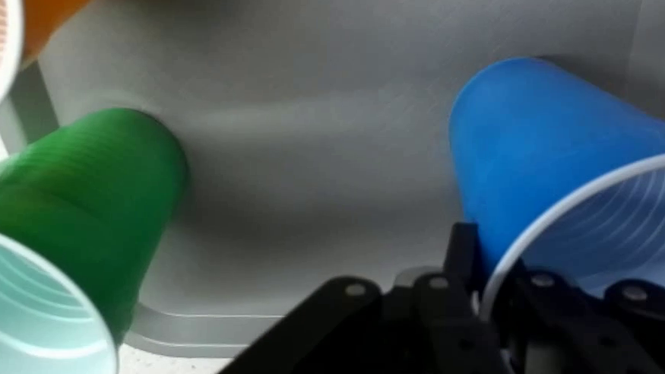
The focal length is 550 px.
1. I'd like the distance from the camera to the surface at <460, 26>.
Roughly 9.3 inches
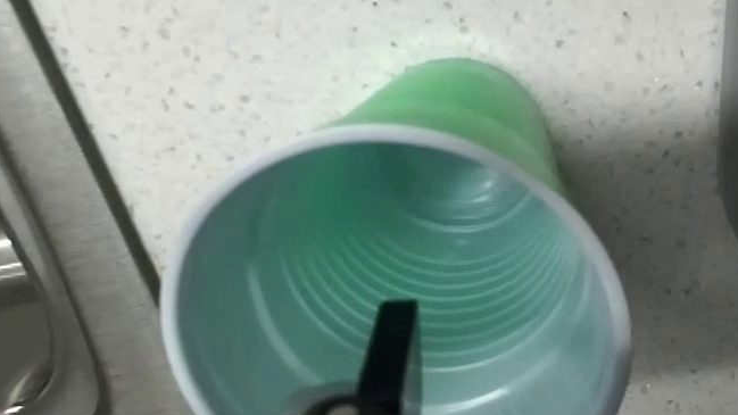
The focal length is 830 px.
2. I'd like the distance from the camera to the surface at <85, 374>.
Roughly 13.4 inches
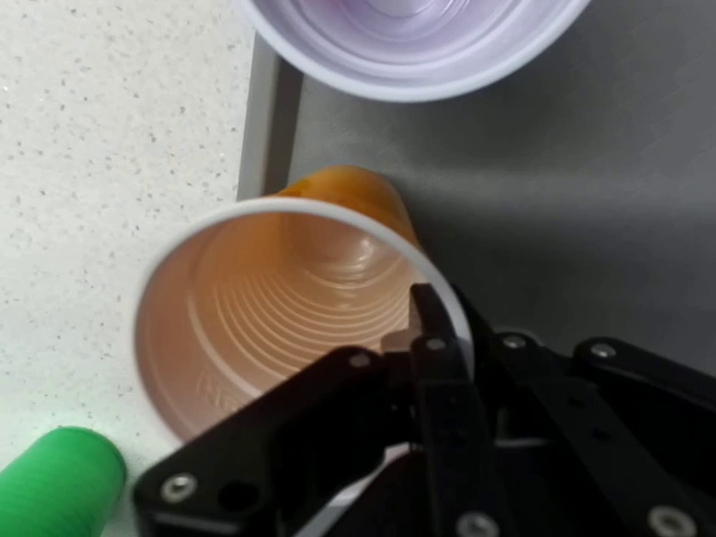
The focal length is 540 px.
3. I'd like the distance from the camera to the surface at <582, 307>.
Roughly 10.8 inches
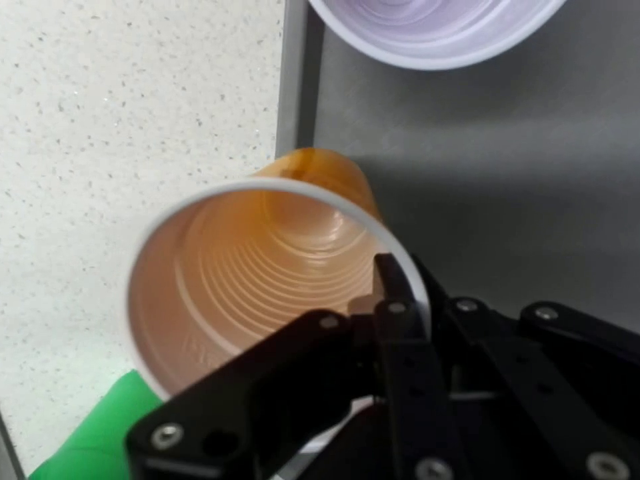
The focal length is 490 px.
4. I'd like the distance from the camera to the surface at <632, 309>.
Roughly 12.5 inches
